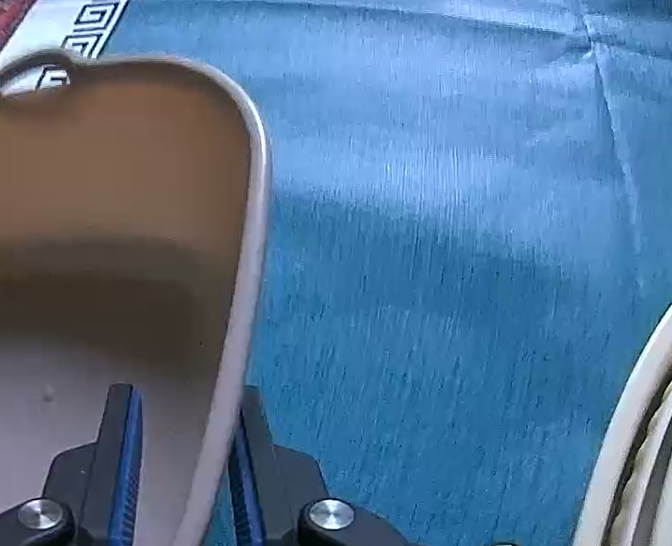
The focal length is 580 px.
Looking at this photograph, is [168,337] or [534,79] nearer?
[168,337]

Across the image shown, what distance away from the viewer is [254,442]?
9.7 cm

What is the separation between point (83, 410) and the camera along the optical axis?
0.155m

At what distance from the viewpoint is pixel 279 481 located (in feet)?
0.289

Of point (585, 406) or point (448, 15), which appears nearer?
point (585, 406)

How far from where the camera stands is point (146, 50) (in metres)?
0.233

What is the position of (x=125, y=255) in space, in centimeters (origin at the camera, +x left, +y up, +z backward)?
(6.2, 0.5, -16.5)

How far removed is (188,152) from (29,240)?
6.3cm

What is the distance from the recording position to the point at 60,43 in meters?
0.240

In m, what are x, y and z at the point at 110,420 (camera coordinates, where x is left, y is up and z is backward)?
(0.040, -0.028, -0.098)

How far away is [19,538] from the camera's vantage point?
0.064 meters

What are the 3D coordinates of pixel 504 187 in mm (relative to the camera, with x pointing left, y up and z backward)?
(-59, 28, -191)

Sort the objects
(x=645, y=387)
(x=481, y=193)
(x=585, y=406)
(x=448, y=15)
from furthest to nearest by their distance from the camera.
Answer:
(x=448, y=15)
(x=481, y=193)
(x=585, y=406)
(x=645, y=387)

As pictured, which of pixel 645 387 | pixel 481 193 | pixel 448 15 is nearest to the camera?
pixel 645 387

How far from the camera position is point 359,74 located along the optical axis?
21.7cm

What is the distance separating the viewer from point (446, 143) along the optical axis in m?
0.200

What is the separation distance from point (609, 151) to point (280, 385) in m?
0.146

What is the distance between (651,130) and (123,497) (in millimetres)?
220

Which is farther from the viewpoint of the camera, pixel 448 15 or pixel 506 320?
pixel 448 15

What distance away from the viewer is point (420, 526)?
0.143 m

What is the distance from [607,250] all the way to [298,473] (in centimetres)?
13.6

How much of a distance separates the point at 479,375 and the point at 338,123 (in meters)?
0.101

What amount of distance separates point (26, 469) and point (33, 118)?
0.351ft
